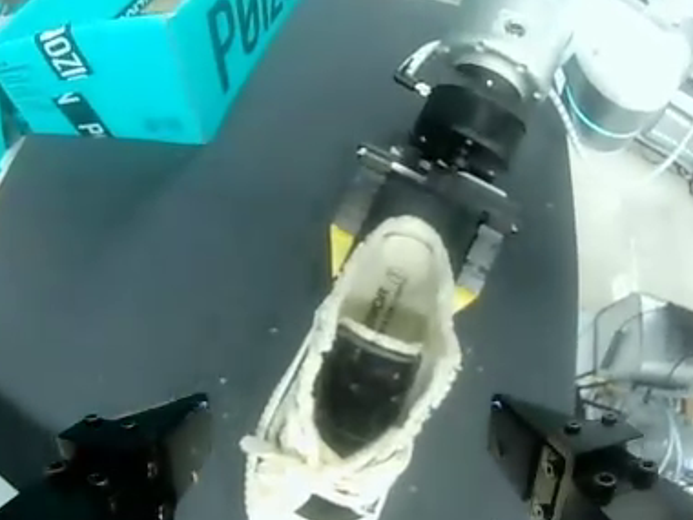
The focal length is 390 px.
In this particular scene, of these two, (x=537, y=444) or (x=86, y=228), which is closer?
(x=537, y=444)

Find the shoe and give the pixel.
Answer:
(365, 367)

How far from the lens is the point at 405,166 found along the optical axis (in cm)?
28.3

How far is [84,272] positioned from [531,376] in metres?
0.413

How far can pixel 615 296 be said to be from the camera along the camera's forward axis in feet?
3.693

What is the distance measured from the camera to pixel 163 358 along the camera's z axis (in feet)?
0.919

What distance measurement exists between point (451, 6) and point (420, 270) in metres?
0.483

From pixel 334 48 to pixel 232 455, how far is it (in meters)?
0.455

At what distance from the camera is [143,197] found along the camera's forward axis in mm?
335

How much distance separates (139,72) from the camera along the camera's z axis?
0.881ft

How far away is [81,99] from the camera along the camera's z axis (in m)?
0.303

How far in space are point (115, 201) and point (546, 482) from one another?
39.7 cm

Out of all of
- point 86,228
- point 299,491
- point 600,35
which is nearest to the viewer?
point 299,491

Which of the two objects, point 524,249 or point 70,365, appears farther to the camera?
point 524,249

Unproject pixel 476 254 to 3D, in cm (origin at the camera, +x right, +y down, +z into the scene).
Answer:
(9.8, -0.4, 27.8)

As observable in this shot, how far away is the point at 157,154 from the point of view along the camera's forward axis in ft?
1.170

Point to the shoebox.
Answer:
[146, 20]

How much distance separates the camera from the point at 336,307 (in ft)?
0.697

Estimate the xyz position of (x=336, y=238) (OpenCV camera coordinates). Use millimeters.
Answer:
(-7, -16, 287)
